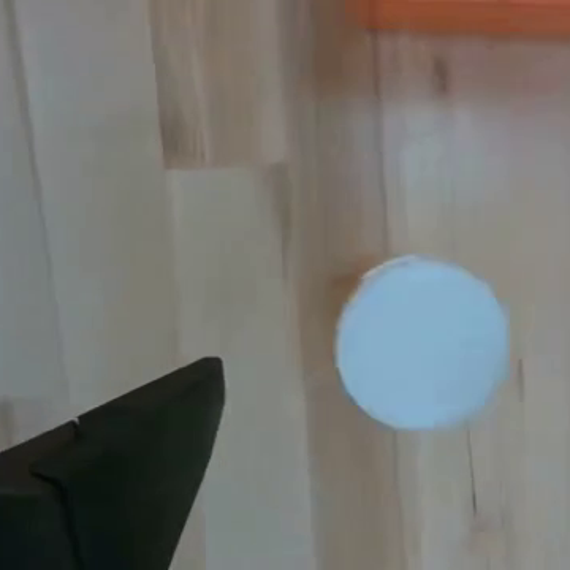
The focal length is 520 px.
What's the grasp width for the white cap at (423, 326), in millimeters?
About 44mm.
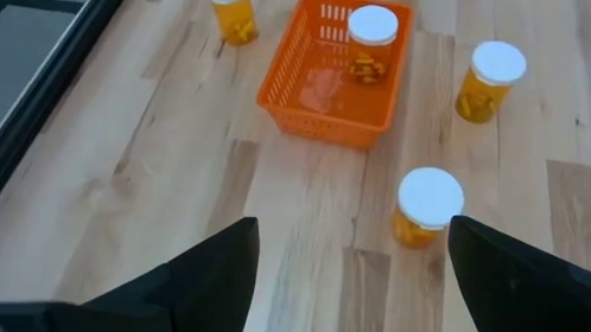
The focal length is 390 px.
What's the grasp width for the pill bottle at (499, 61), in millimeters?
About 40mm.
